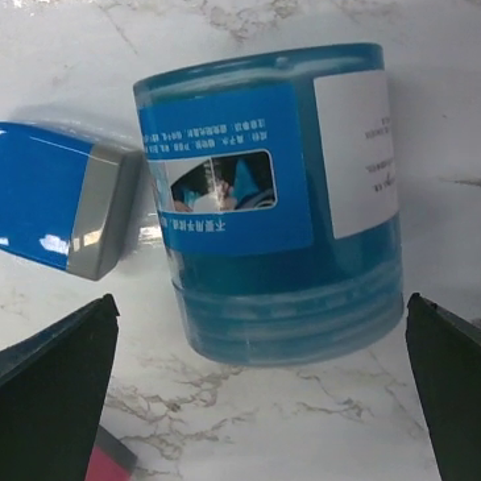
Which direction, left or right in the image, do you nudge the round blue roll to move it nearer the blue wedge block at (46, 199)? left
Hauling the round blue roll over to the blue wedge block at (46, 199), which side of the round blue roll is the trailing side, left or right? right
